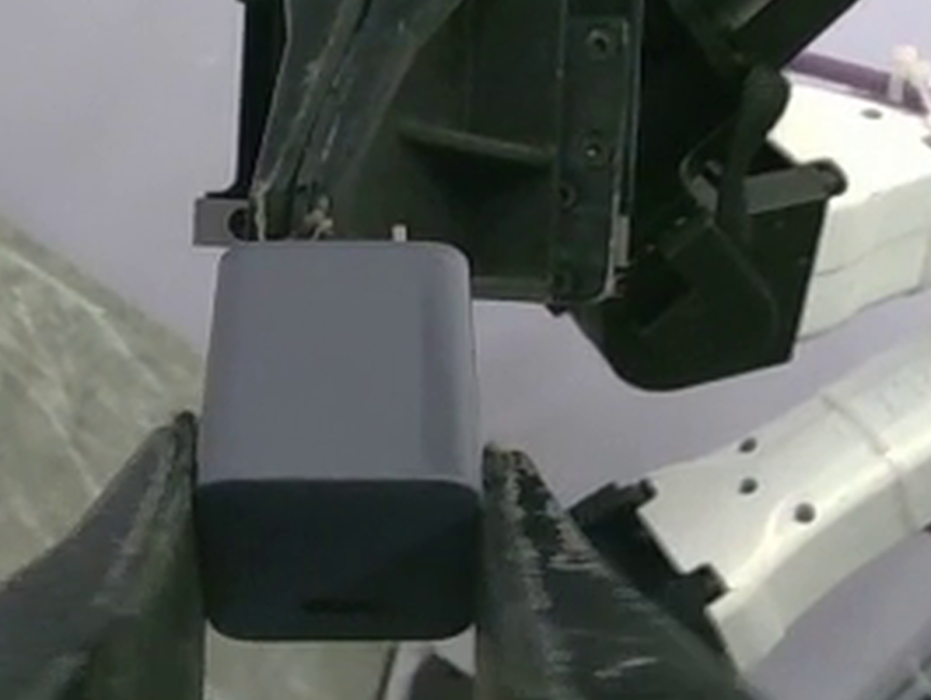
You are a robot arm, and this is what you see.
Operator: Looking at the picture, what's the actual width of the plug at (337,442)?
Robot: 2.6 cm, roughly.
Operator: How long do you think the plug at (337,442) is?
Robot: I make the plug at (337,442) about 4.1 cm.
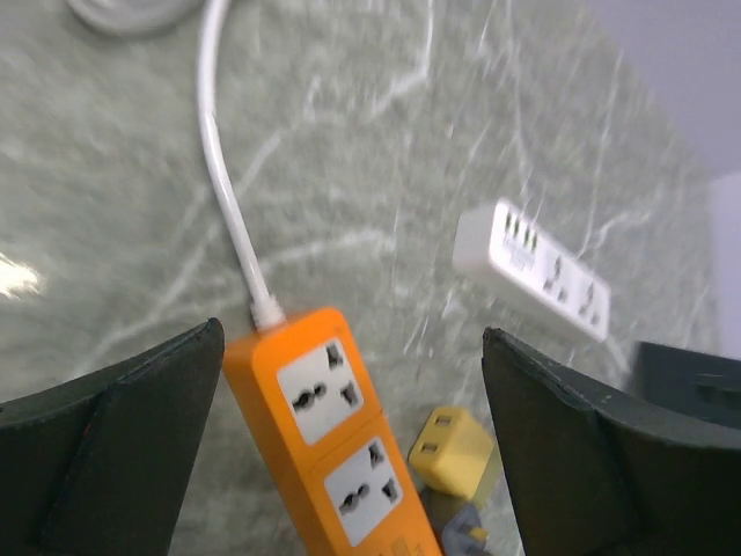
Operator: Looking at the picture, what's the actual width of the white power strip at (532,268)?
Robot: 5.7 cm, roughly.
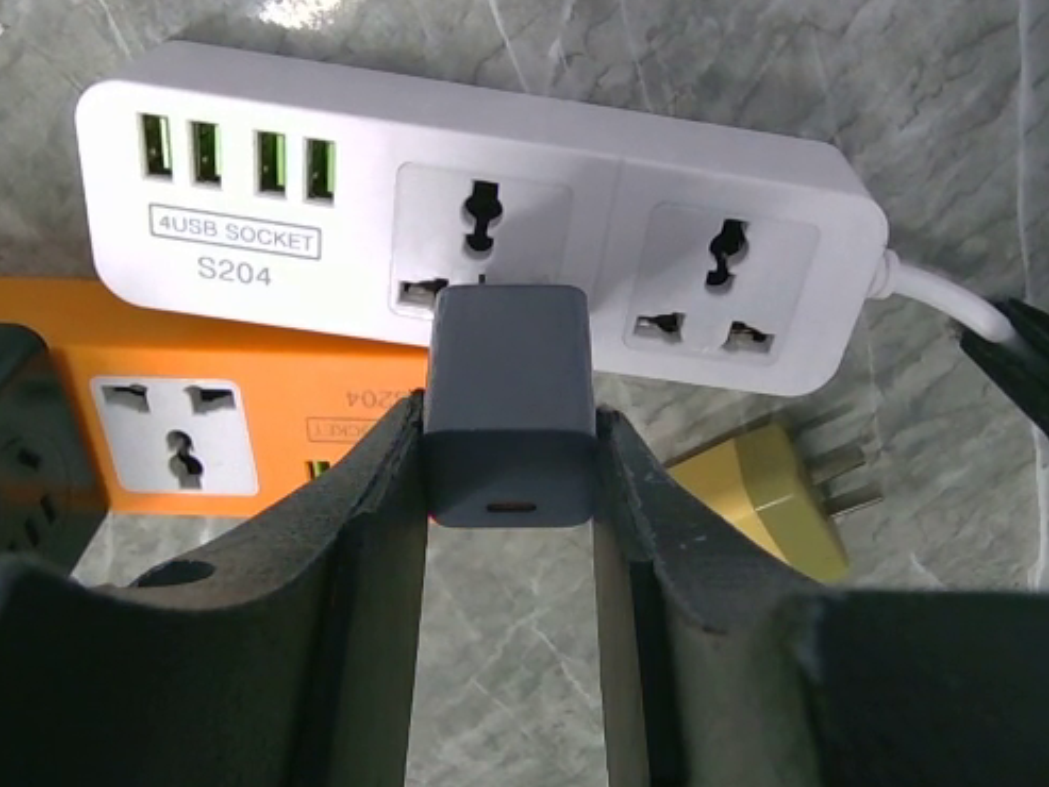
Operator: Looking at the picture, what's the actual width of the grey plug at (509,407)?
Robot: 2.7 cm, roughly.
